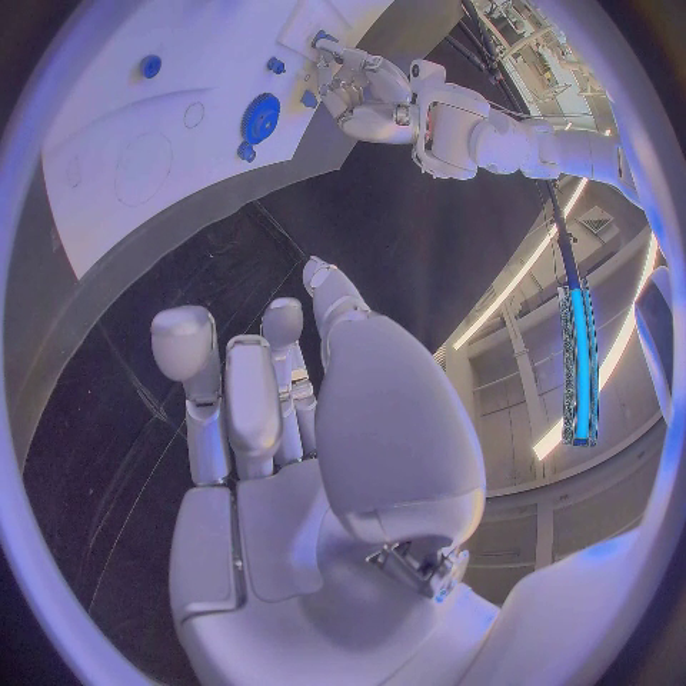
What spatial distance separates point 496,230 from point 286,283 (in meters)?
1.242

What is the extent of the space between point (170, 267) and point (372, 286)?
3.275ft

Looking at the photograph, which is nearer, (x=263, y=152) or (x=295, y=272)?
(x=263, y=152)

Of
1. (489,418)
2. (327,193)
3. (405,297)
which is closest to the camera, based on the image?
(327,193)

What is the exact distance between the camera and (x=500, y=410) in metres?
2.152

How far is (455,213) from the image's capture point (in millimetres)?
838

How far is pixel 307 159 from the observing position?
0.400 meters

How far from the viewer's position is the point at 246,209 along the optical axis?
0.767 m

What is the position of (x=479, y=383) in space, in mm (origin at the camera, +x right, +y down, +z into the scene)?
(2083, 489, 2337)

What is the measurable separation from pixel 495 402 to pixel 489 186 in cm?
251.6

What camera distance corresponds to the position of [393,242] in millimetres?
950

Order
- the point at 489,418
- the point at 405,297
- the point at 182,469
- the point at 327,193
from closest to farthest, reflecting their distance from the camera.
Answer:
the point at 182,469 < the point at 327,193 < the point at 405,297 < the point at 489,418

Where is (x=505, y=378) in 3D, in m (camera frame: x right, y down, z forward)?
(2.419, 0.415, 2.125)

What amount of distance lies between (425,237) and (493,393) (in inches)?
97.15

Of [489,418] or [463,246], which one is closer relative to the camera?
[463,246]

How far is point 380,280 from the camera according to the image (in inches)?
41.88

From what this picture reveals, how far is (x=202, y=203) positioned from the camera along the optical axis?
0.680 ft

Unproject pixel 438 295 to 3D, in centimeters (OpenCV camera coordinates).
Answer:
(62.6, -23.3, 108.4)

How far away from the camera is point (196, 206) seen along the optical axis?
200 mm

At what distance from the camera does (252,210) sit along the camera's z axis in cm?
78.8

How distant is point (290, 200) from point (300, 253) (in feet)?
0.742

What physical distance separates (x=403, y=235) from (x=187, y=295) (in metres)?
1.037
